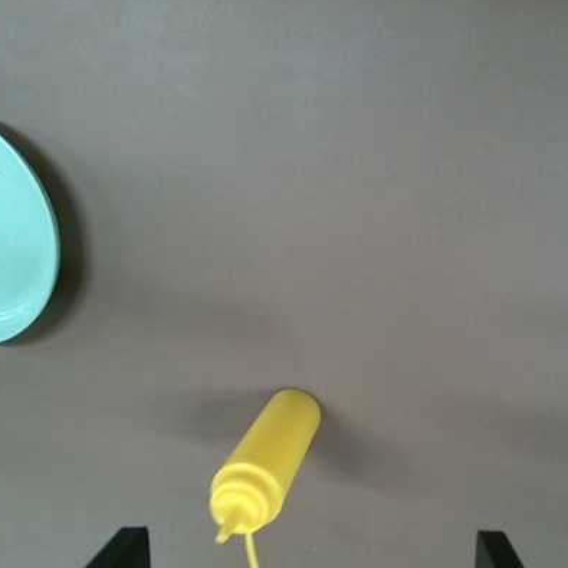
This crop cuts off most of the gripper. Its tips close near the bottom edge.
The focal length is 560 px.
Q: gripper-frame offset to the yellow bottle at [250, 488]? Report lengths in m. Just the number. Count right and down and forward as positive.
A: [-0.052, 0.053, 0.177]
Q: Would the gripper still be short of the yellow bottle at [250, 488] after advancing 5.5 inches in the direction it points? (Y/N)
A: Y.
